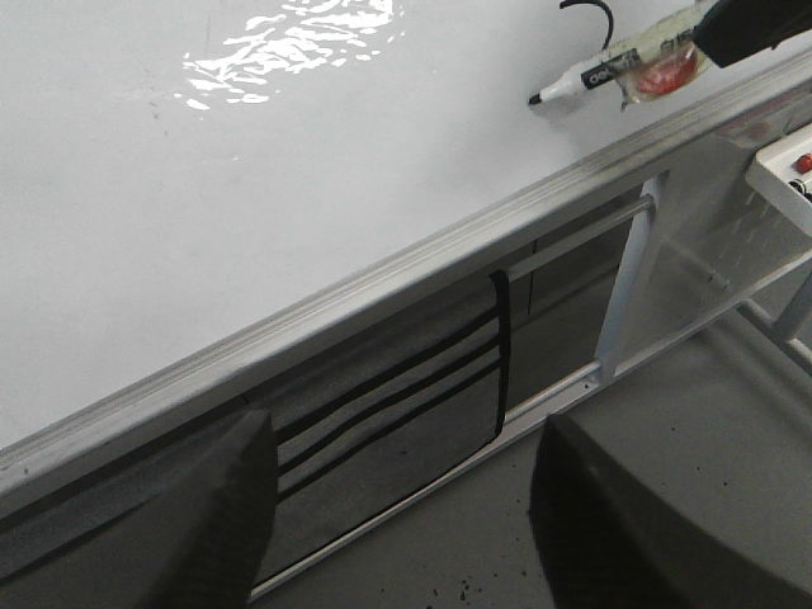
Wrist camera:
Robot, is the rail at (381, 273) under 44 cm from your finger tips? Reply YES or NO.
YES
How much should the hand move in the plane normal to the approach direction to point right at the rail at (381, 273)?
left: 1.0 cm and down: 3.8 cm
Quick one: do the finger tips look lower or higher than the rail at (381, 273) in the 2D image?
lower
